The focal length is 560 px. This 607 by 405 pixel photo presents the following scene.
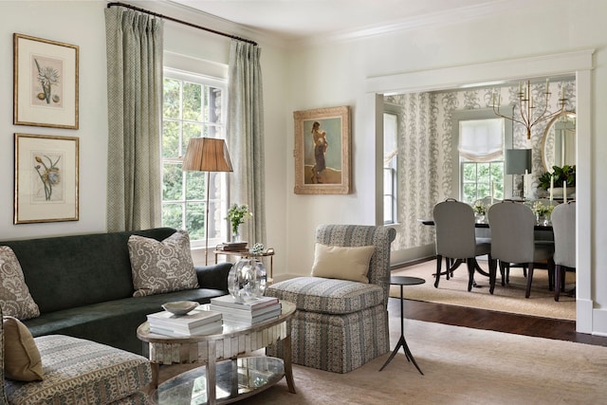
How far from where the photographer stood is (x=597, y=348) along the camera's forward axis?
4055 mm

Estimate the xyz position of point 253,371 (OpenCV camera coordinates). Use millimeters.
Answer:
(-292, 990, 3289)

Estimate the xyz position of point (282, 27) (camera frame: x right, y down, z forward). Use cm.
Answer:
(-22, -183, 588)

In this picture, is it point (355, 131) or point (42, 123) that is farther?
point (355, 131)

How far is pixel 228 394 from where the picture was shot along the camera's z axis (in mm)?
2949

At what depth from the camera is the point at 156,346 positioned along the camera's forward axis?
9.04ft

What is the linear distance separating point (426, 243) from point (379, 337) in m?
5.36

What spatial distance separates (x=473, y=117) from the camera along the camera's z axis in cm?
889

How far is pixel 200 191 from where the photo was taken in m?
5.58

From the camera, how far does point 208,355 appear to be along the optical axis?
2705 mm

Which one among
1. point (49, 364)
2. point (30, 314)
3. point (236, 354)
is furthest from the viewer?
point (30, 314)

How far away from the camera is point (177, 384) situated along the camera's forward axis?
3.12 m

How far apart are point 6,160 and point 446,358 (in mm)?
3356

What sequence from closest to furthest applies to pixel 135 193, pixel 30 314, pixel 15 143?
1. pixel 30 314
2. pixel 15 143
3. pixel 135 193

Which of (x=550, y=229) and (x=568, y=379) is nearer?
(x=568, y=379)

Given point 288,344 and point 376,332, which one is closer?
point 288,344

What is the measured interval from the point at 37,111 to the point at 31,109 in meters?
0.04

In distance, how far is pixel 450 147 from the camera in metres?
9.12

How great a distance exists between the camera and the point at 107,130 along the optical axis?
4.55 metres

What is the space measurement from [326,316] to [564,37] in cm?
314

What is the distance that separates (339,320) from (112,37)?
290 cm

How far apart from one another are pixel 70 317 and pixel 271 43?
396cm

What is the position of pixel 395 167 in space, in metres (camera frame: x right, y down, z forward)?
(1.35, -0.52, 8.30)
